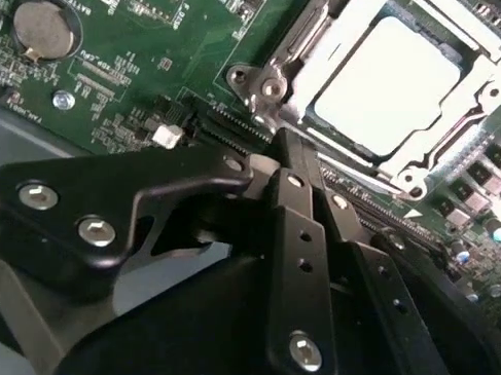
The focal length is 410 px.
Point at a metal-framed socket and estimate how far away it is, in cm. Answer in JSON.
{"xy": [275, 85], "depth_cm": 15.2}
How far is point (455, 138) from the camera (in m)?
0.166
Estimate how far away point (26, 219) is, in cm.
6.5
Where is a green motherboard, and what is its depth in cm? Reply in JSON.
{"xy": [91, 85], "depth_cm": 15.8}
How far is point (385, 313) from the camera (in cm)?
7.9
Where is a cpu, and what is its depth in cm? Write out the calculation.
Location: (388, 85)
Edge pixels: (352, 139), (428, 42)
Span in pixels = √((428 - 352)² + (139 - 42)²) = 123 px
Physical span ≈ 4.4 cm
Distance from the camera = focal length · physical span / span in pixels = 410 · 4.4 / 123 = 14.7 cm
